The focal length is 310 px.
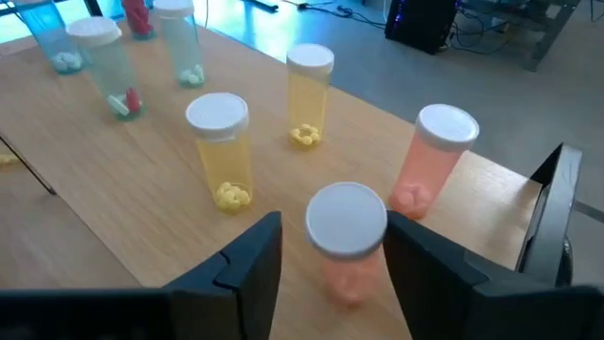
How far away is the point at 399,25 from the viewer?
2513mm

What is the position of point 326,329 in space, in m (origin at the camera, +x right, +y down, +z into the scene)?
(0.011, 0.069, 0.133)

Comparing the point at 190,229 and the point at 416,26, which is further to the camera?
the point at 416,26

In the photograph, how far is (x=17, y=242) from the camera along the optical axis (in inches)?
12.20

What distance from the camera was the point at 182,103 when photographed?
0.24 meters

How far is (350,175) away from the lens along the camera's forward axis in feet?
0.65

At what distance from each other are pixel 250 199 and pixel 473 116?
2132mm

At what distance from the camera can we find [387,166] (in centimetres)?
20.3

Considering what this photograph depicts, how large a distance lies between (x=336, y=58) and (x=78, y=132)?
2.34 meters

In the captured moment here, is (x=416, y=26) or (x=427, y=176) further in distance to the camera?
(x=416, y=26)

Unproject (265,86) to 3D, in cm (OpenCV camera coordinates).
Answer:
(-3.0, -7.1, 26.2)

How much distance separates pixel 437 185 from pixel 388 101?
1973 millimetres

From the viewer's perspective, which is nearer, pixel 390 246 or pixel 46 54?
pixel 390 246

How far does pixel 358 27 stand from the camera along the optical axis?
9.038ft

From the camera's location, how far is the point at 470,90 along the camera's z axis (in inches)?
84.84

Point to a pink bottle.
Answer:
(346, 241)

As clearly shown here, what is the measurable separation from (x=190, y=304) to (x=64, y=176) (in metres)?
0.19

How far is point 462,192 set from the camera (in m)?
0.19
